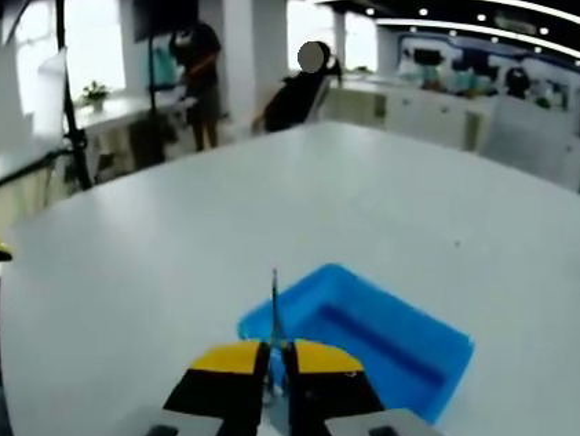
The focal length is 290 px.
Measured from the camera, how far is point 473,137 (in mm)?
2356

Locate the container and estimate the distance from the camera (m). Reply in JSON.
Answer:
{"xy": [380, 349], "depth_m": 0.257}

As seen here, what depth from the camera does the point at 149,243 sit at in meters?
0.416

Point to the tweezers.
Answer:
(273, 316)

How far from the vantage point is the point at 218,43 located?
6.968ft

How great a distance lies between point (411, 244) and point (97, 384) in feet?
1.455

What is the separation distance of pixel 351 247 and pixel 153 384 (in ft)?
1.025

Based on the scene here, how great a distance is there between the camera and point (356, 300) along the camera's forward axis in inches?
11.17

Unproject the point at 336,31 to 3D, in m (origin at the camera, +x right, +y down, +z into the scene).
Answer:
(0.940, -3.513, 4.662)

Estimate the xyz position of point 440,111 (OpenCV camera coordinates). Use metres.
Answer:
(1.277, -0.870, 2.101)

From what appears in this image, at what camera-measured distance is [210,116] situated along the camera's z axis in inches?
97.18

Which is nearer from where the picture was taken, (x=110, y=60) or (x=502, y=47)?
(x=110, y=60)

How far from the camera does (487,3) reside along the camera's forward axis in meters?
3.035

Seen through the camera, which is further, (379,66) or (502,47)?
(379,66)

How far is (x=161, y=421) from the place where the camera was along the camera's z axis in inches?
2.01

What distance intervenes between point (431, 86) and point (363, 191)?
4.881 m

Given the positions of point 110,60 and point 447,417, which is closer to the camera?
point 447,417

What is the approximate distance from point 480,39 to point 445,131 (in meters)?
3.338

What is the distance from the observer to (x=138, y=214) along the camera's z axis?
49.2 cm
